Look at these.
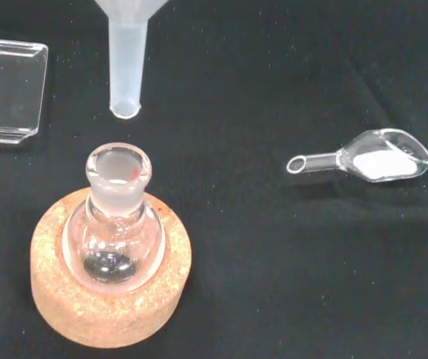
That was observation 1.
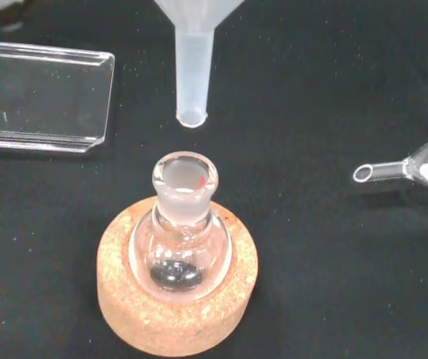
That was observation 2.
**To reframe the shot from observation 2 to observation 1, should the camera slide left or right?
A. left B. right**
B

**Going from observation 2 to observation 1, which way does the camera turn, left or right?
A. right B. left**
A

